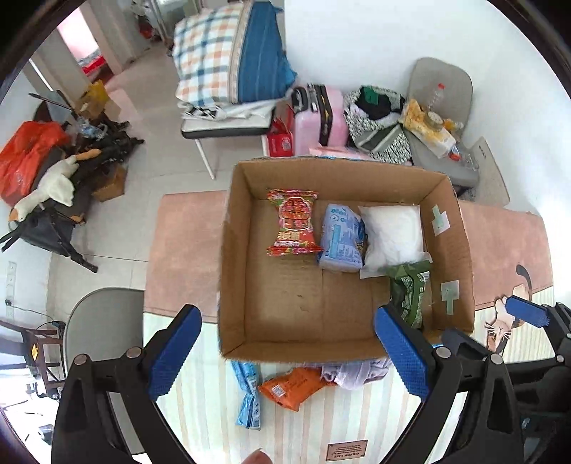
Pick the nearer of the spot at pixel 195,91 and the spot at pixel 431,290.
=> The spot at pixel 431,290
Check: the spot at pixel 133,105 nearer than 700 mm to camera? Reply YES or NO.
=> NO
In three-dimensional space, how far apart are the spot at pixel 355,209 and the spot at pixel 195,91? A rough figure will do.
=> 854 mm
